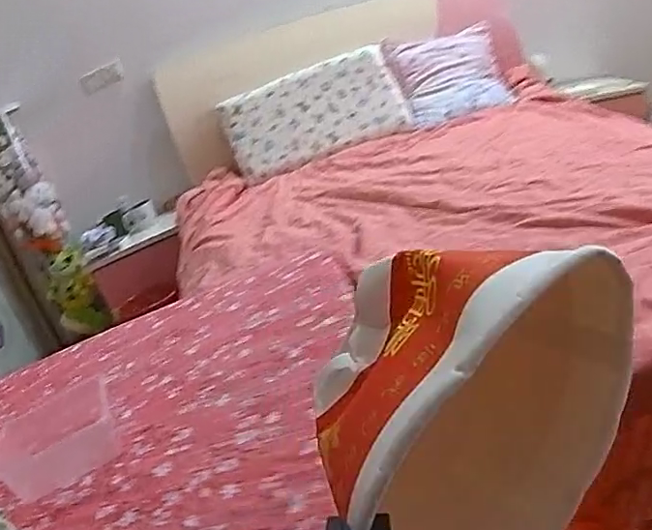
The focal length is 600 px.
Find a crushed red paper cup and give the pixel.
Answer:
(459, 420)

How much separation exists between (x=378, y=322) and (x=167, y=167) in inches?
95.78

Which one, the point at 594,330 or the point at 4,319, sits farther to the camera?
the point at 4,319

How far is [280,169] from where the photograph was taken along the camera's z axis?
2.173 metres

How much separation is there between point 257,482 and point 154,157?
7.608ft

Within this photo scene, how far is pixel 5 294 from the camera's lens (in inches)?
88.82

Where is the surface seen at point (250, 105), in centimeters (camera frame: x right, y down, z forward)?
(-28.8, -61.5, 221.2)

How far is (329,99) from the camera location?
2206 millimetres

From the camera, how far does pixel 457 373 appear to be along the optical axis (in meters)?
0.103

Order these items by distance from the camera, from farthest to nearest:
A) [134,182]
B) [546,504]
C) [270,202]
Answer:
[134,182], [270,202], [546,504]

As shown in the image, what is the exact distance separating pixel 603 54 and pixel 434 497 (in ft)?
9.645

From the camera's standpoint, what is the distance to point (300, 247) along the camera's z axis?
1.404m

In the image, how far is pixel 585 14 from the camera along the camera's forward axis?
246.8 cm

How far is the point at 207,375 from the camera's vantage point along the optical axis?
0.416 m

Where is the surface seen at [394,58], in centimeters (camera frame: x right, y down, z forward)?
(25.7, -83.7, 228.0)

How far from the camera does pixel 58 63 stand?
222.9cm

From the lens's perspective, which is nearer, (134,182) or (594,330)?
(594,330)

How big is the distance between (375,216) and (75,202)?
5.028ft
